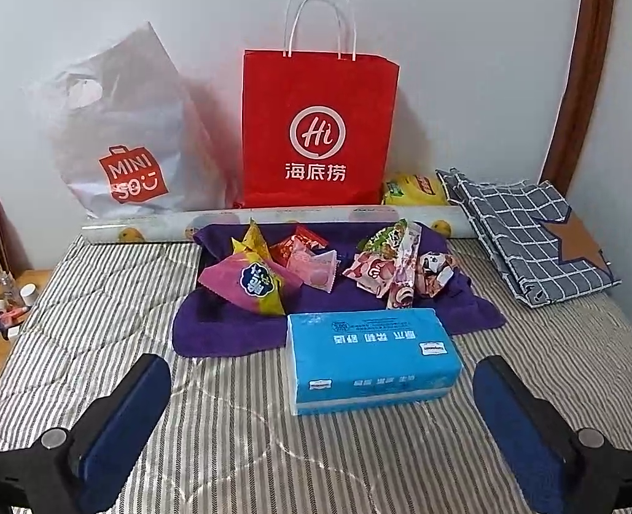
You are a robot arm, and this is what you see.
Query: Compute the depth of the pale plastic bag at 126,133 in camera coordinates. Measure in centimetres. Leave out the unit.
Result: 45.1
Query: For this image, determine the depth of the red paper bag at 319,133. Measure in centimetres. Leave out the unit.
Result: 55.1
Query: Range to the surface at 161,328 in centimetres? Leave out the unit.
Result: 40.9
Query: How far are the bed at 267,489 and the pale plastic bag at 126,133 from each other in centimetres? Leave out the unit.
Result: 46.0
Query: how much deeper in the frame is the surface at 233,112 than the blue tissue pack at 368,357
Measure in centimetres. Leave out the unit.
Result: 28.7
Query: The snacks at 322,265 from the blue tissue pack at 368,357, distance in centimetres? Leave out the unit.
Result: 17.3
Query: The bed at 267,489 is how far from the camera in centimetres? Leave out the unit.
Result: 26.5
